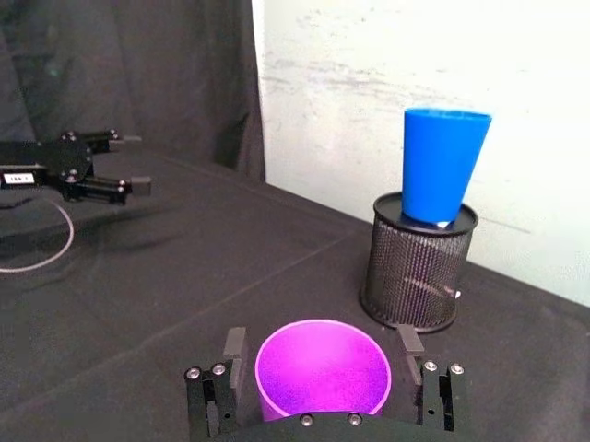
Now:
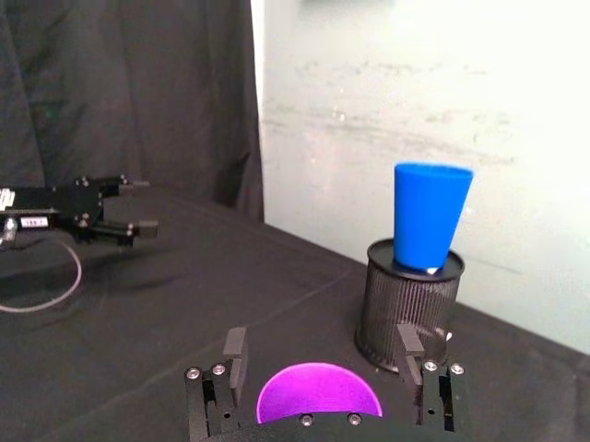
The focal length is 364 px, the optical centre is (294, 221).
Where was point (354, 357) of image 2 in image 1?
[359, 315]
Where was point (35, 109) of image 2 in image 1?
[19, 63]
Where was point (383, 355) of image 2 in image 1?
[389, 314]
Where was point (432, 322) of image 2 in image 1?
[442, 280]
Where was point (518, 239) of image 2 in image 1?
[529, 197]
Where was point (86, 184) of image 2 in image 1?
[73, 139]
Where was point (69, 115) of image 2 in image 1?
[57, 70]
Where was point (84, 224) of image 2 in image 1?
[72, 180]
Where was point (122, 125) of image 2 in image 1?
[114, 82]
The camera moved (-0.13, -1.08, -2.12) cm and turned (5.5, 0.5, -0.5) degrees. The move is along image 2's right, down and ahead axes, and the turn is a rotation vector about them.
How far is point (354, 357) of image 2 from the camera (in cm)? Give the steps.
Same point in image 1: (359, 315)
Lens distortion: small
Without the rotation = (359, 315) rotated by (-5.5, -0.5, 0.5) degrees = (357, 354)
Parallax in x = 357 - 354 = 3 px, too small to triangulate
Depth: about 33.9 cm
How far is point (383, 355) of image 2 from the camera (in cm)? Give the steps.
Same point in image 1: (389, 314)
Lens distortion: small
Without the rotation = (389, 314) rotated by (-5.5, -0.5, 0.5) degrees = (387, 353)
Parallax in x = 387 - 383 = 4 px, too small to triangulate
Depth: about 32.6 cm
